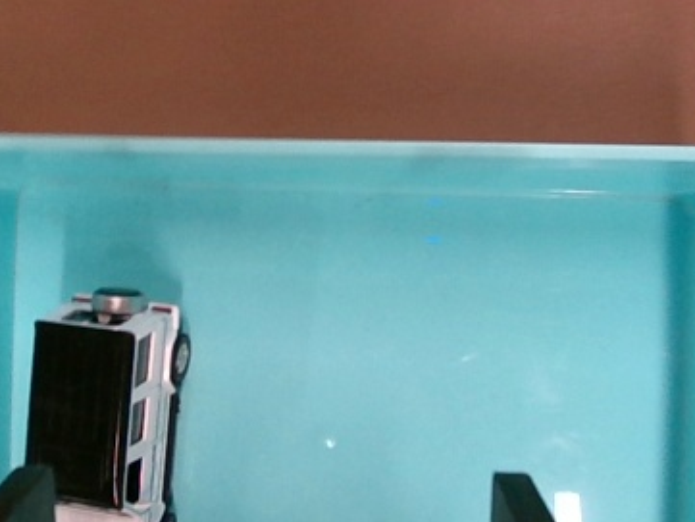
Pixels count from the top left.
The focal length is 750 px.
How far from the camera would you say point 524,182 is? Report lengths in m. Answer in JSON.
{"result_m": 0.263}
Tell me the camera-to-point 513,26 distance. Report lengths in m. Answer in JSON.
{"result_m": 0.285}
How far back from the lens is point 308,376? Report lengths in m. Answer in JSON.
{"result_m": 0.302}
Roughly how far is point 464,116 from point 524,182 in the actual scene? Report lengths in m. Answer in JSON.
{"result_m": 0.042}
